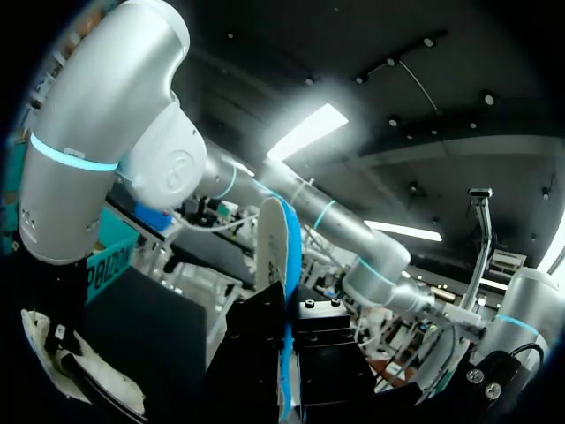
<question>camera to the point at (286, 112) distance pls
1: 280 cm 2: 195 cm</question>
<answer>1</answer>
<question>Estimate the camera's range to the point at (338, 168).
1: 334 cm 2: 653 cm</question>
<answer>1</answer>
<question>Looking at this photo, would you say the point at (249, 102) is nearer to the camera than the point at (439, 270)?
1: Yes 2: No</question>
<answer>1</answer>
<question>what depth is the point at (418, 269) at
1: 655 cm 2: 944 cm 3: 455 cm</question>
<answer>3</answer>
